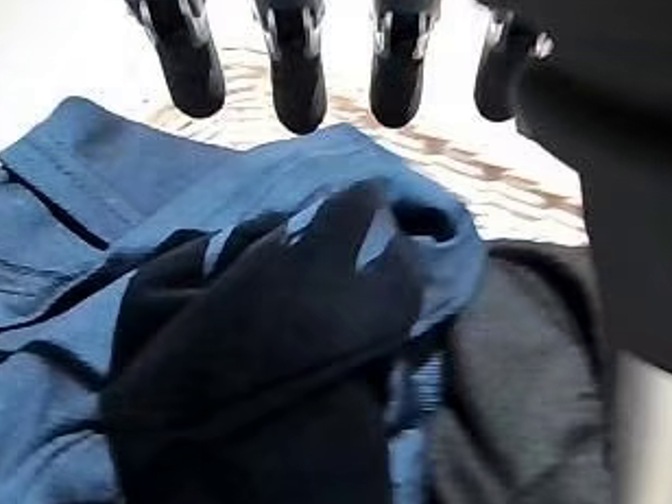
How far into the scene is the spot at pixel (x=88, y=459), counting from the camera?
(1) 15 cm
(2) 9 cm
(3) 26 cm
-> 1
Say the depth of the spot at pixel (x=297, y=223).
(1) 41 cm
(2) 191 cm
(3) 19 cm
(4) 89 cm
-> 3
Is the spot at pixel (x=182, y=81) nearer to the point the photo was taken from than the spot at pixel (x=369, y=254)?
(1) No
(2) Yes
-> 2
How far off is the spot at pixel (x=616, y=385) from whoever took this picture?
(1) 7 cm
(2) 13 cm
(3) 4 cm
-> 1
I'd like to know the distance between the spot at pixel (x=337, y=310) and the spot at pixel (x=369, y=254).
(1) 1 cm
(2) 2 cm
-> 2
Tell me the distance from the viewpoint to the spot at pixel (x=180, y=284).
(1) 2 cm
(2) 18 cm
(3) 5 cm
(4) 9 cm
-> 2
